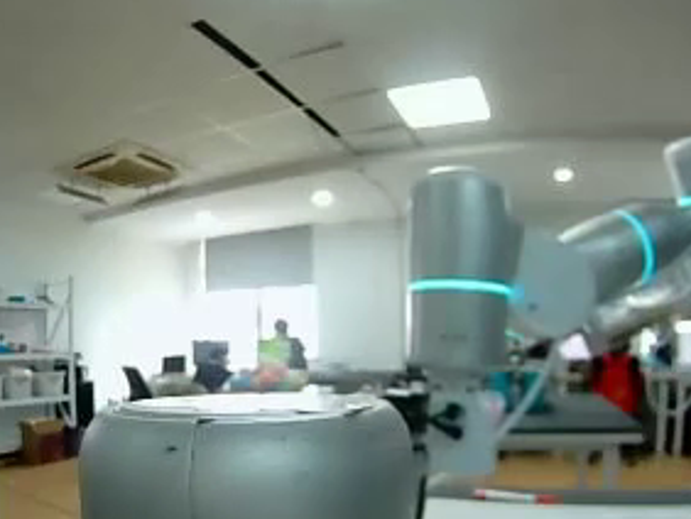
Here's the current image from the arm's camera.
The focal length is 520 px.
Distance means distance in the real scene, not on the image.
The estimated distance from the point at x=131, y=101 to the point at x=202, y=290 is 2.91 m.
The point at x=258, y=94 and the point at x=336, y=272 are 2.34 m apart.
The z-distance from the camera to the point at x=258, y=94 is 3.24 m.
